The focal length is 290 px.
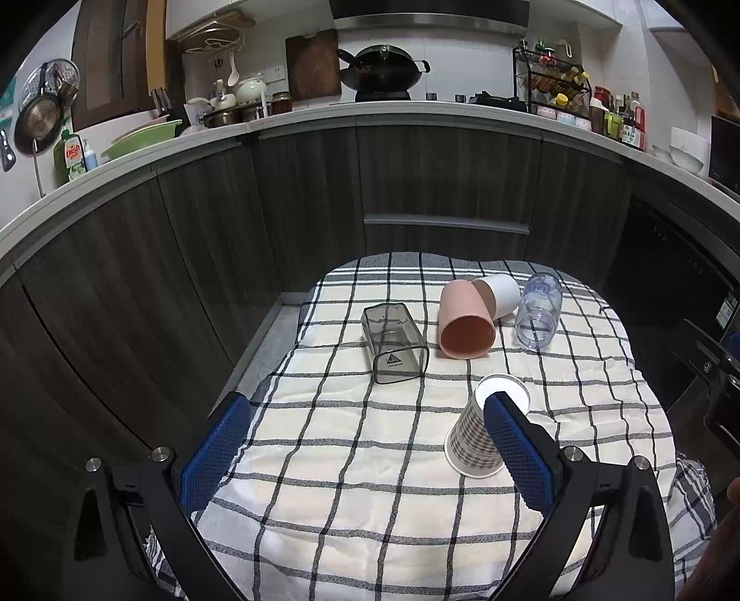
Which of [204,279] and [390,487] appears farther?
[204,279]

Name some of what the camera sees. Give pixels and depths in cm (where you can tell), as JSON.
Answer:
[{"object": "pink cup", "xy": [465, 324]}, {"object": "plaid paper cup", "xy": [472, 439], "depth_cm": 21.9}, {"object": "checked cloth", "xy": [347, 463], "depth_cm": 26.3}, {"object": "white cup", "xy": [502, 294], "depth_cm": 38.2}, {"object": "smoky square cup", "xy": [393, 345], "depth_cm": 32.0}, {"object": "clear glass", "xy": [539, 317]}]

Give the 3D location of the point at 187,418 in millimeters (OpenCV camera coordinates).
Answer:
(-499, 292, 639)

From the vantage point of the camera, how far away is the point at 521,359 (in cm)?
35.6

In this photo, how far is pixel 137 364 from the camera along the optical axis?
0.476 meters

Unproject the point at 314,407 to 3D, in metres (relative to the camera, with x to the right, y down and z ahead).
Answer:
(-0.061, 0.110, 0.321)

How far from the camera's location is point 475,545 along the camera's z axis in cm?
18.0

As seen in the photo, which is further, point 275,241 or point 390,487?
point 275,241

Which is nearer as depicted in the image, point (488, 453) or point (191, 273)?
point (488, 453)

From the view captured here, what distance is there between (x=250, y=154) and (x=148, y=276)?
592mm

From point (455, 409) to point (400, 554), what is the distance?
17.6 centimetres

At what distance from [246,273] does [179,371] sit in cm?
43.7

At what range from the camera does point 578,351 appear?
0.350 m

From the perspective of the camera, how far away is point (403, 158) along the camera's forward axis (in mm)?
801

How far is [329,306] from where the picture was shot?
475 mm

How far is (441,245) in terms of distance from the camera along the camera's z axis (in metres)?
0.974

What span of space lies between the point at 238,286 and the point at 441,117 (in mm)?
857

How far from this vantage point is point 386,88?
0.829 m
